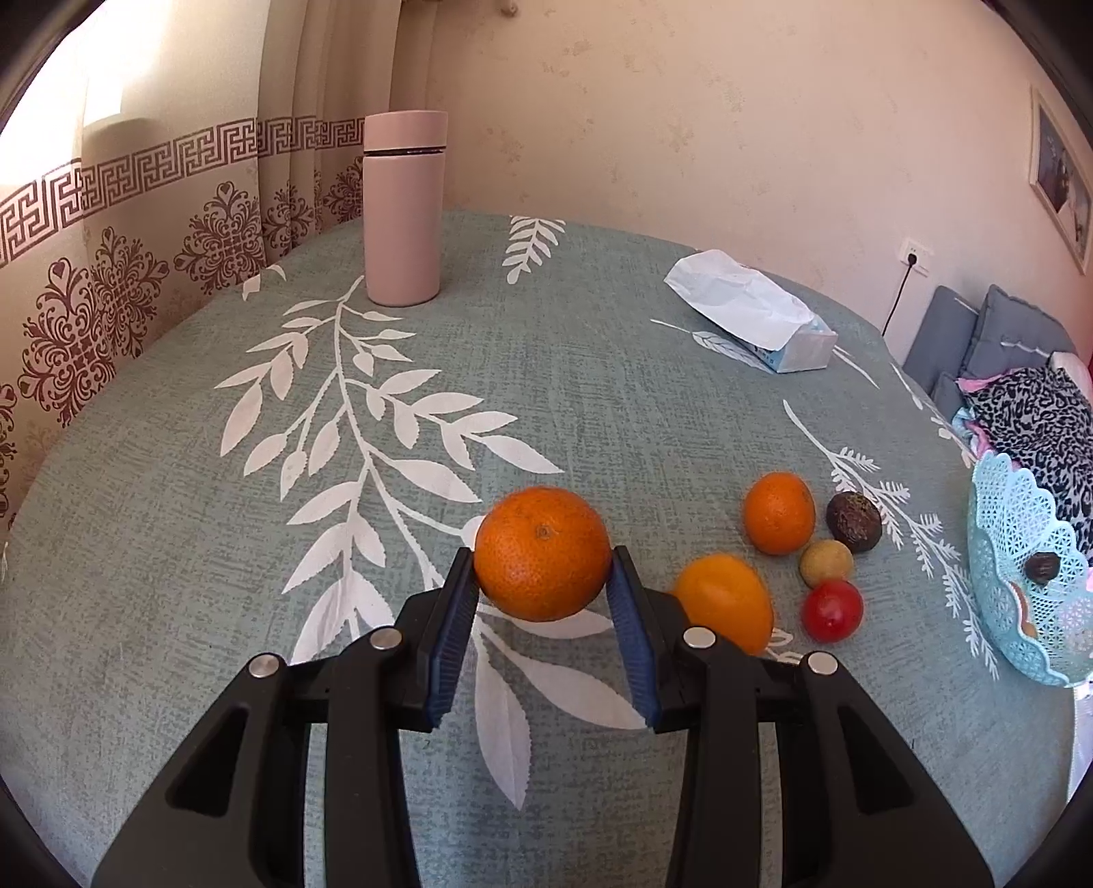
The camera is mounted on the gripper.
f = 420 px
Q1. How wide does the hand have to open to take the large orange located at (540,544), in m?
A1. 0.036 m

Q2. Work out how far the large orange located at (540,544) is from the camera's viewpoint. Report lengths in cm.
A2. 10.3 cm

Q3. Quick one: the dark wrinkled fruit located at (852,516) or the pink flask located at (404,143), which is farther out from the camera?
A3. the pink flask

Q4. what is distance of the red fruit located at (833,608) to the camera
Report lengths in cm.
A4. 13.7 cm

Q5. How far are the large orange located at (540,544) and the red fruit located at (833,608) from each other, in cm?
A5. 13.4 cm

